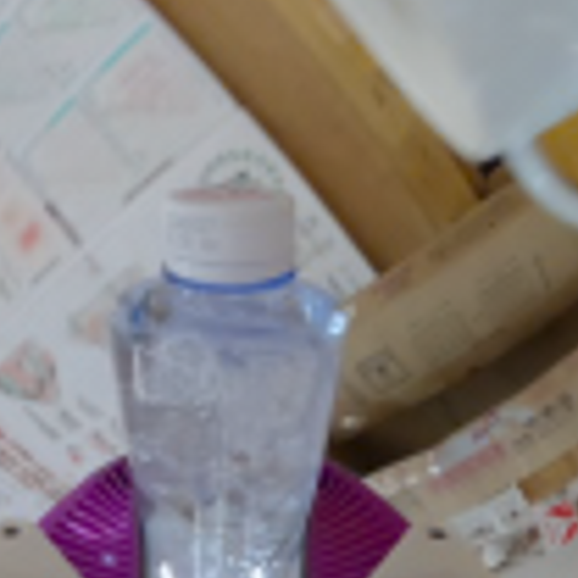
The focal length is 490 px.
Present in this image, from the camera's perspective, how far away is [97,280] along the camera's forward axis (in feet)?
1.751

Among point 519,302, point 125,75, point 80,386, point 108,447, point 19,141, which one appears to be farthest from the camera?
point 108,447

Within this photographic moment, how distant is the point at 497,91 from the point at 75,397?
0.667 m

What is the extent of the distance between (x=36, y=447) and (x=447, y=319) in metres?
0.669

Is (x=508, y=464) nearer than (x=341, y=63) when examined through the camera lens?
Yes

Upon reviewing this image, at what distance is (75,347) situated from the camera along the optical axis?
0.583 metres

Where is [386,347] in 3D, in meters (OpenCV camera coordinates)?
(0.078, 0.047, 0.382)

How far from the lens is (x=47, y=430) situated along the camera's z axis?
26.32 inches

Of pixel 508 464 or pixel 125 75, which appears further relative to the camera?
pixel 125 75

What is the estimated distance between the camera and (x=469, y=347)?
38.9 cm

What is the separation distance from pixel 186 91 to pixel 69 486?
681 millimetres

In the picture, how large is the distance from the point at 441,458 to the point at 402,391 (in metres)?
0.070

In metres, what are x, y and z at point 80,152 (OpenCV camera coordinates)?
(-0.217, -0.143, 0.464)

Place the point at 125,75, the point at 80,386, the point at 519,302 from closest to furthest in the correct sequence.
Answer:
the point at 519,302
the point at 125,75
the point at 80,386

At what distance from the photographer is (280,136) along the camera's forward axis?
47.2cm

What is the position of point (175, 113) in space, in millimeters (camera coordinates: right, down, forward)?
(-108, -171, 444)

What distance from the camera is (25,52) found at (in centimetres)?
41.0

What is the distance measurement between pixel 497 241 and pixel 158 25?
0.358 meters

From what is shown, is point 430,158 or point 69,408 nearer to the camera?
point 430,158

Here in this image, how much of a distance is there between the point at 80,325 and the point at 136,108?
11.05 inches

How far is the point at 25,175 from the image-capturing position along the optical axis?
47.6 centimetres

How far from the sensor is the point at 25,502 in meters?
0.782

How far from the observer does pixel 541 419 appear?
0.357 meters
